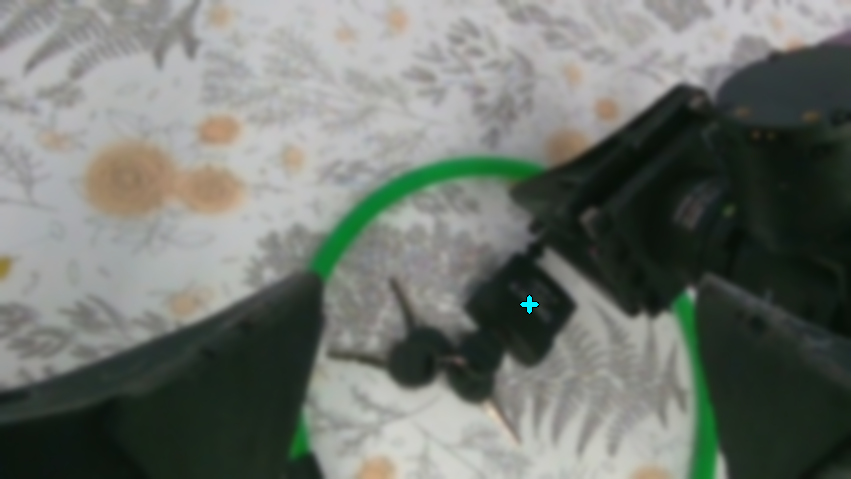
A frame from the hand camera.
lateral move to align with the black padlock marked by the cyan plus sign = 1.2 cm right
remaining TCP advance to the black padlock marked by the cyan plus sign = 11.5 cm
